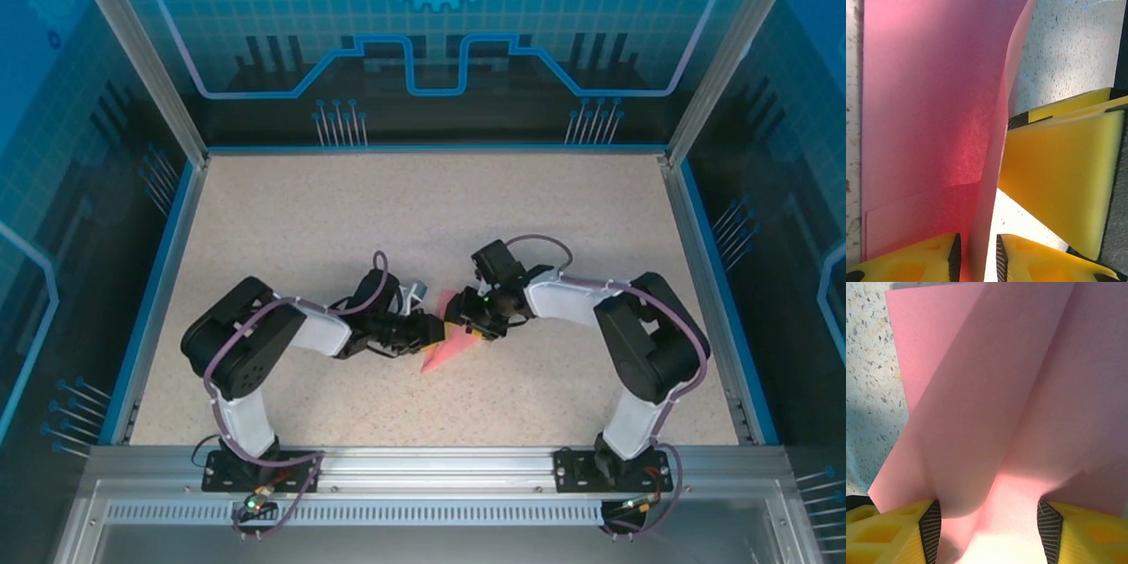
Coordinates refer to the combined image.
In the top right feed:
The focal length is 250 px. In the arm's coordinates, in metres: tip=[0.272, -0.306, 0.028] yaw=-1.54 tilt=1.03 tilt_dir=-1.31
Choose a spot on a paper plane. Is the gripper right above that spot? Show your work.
Paper plane: pixel (923, 128)
Where the gripper would land: (978, 245)
Error right in the picture ~ -0.007 m
Error up in the picture ~ 0.044 m
Picture right, in the arm's axes = (cos(yaw), sin(yaw)) = (cos(-1.54), sin(-1.54)) = (0.031, -1.000)
Picture up, in the arm's axes = (-sin(yaw), cos(yaw)) = (1.000, 0.031)
Move = error right * picture right + error up * picture up = -0.007 * (0.031, -1.000) + 0.044 * (1.000, 0.031) = (0.044, 0.008) m
New position = tip + move = (0.272, -0.306) + (0.044, 0.008) = (0.316, -0.298) m
Length of the move = sqrt(0.044**2 + 0.008**2) = 0.045 m
Lined up (within 0.02 m)? 0.045 >= 0.02, so no
